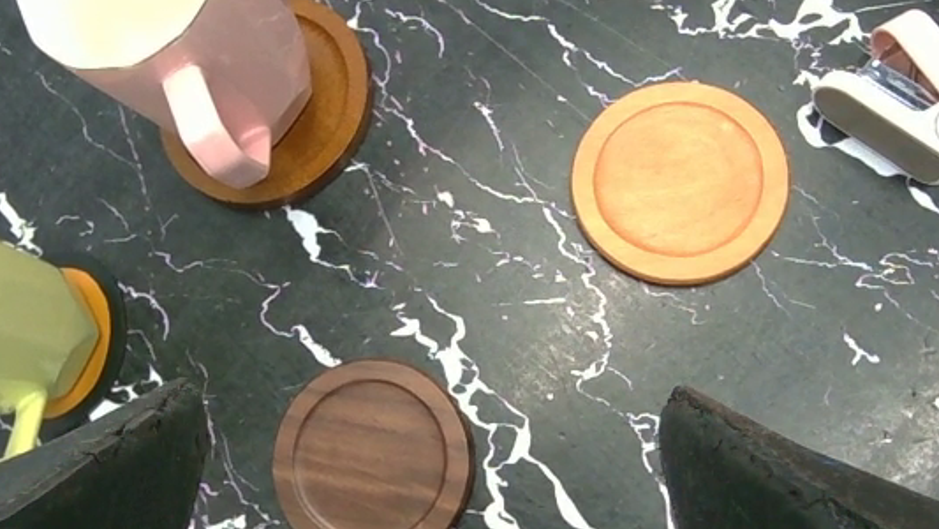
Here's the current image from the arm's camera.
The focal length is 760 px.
Give me the fingertip distance to the pink cup at pixel [157, 13]. I need it in cm. Round it. Digits only. -> 19
